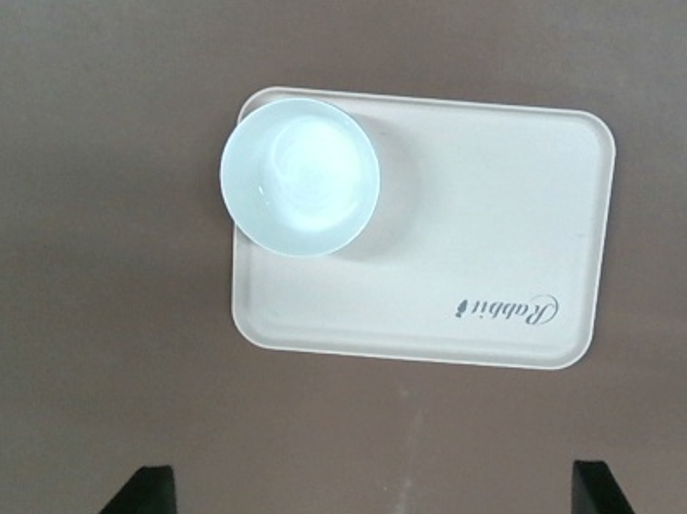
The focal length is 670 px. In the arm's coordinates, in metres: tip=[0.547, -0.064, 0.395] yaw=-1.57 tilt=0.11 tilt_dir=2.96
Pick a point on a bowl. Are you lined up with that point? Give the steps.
Bowl: at (301, 178)
Going straight down, the gripper lands at: (416, 206)
Gap right in the image ≈ -0.093 m
Gap up in the image ≈ 0.026 m
Image right, in the arm's axes = (cos(yaw), sin(yaw)) = (cos(-1.57), sin(-1.57)) = (0.001, -1.000)
Image up, in the arm's axes = (-sin(yaw), cos(yaw)) = (1.000, 0.001)
Move = gap right · image right + gap up · image up = -0.093 · (0.001, -1.000) + 0.026 · (1.000, 0.001) = (0.026, 0.093) m
New position = tip + move = (0.547, -0.064) + (0.026, 0.093) = (0.573, 0.029) m
Length of the move = √(0.026² + 0.093²) = 0.097 m
Lined up (within 0.02 m)? 0.097 ≥ 0.02, so no
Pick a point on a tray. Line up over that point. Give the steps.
Tray: at (535, 250)
Going straight down, the gripper lands at: (416, 206)
Gap right in the image ≈ 0.100 m
Gap up in the image ≈ -0.040 m
Image right, in the arm's axes = (cos(yaw), sin(yaw)) = (cos(-1.57), sin(-1.57)) = (0.001, -1.000)
Image up, in the arm's axes = (-sin(yaw), cos(yaw)) = (1.000, 0.001)
Move = gap right · image right + gap up · image up = 0.100 · (0.001, -1.000) + (-0.040) · (1.000, 0.001) = (-0.040, -0.100) m
New position = tip + move = (0.547, -0.064) + (-0.040, -0.100) = (0.507, -0.164) m
Length of the move = √((-0.040)² + (-0.100)²) = 0.108 m
Already lined up (within 0.02 m)? 0.108 ≥ 0.02, so no
